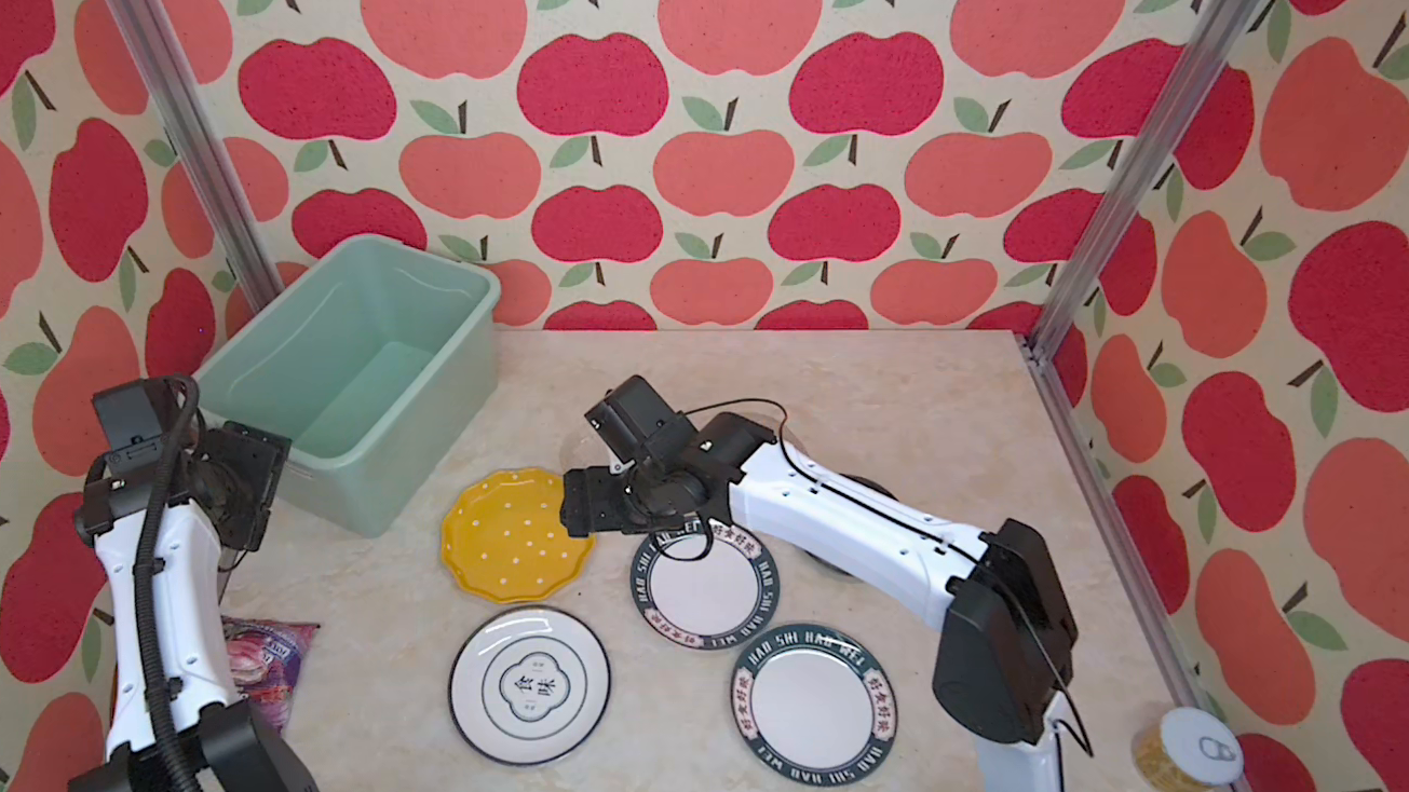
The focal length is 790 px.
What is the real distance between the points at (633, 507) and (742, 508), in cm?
16.0
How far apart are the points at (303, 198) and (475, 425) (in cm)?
39.0
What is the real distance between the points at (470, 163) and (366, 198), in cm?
15.8
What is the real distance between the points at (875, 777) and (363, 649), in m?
0.58
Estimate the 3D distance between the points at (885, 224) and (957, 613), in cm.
77.3
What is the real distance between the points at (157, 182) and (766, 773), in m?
0.96
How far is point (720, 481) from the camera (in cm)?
60.3
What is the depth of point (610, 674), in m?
0.88
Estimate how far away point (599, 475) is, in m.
0.78
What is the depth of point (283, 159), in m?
1.04
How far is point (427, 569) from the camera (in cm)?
97.6
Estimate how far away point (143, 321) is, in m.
0.91
